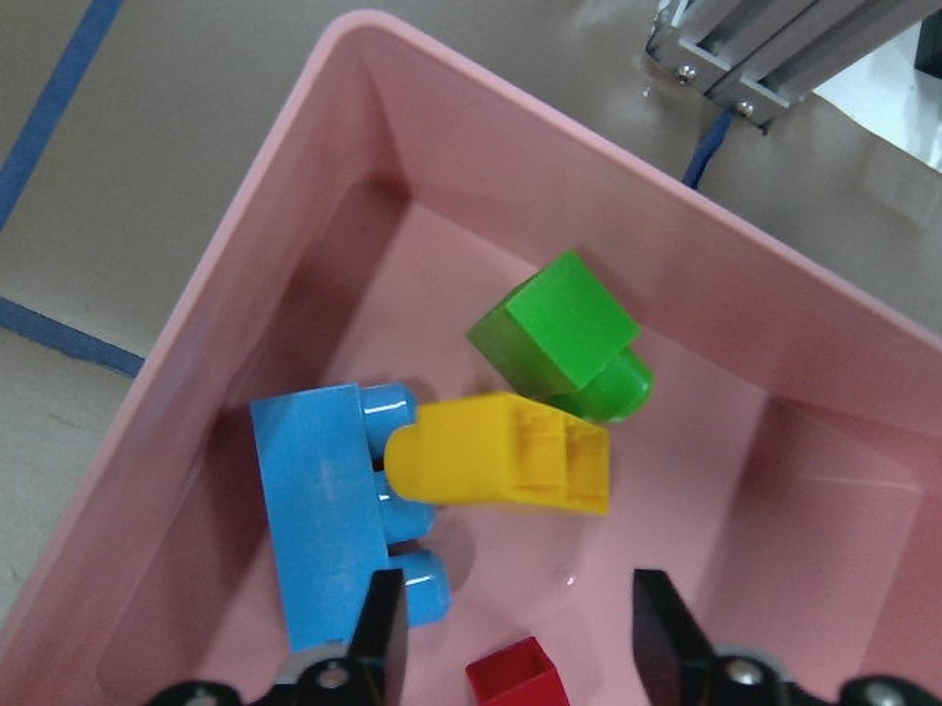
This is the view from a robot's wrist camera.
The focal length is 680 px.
Where does the box seen at (193, 368) sit, left or right, with respect to the gripper? Use a full sentence.
Answer:
With the gripper as reference, the box seen at (193, 368) sits to the left.
Please find the distance between the red block seen at (515, 678) and the gripper's fingertips. Round it. Use a full sentence.
Answer:
The gap from the gripper tips to the red block seen at (515, 678) is around 11 centimetres.
Tell me whether the jaws would still fall short of the box seen at (193, 368) once pushed 7 centimetres along their axis. (Y/N)
Answer:
N
which way in the cam pic up or down so the jaws face the box seen at (193, 368)
Use a full sentence.
Answer:
In the camera picture, the vertical way to aim at the box seen at (193, 368) is up.
